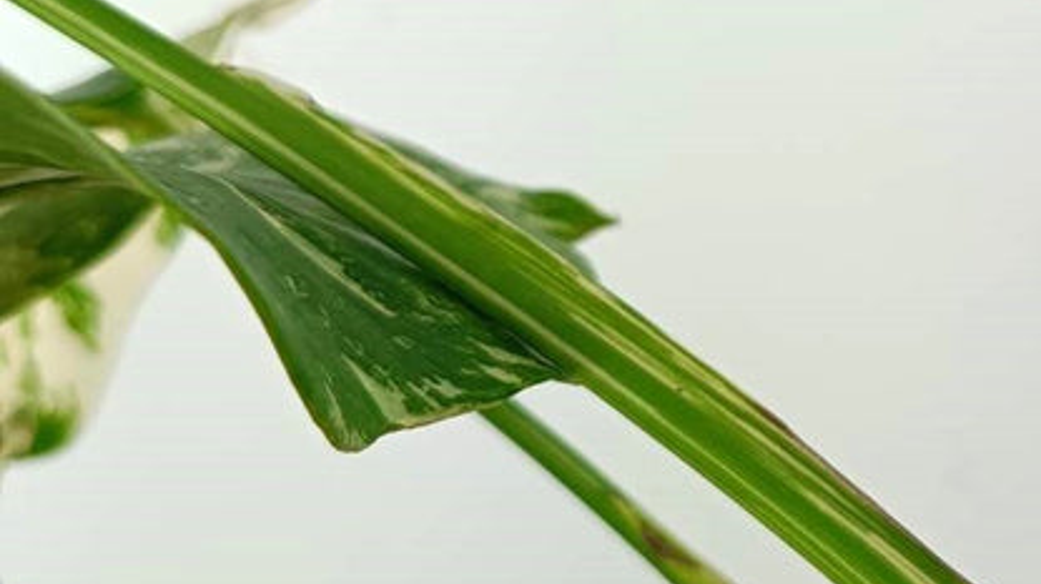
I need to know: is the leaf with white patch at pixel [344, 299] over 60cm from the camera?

no

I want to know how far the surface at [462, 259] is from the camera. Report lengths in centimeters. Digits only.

36.6

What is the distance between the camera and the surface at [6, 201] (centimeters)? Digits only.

39.6

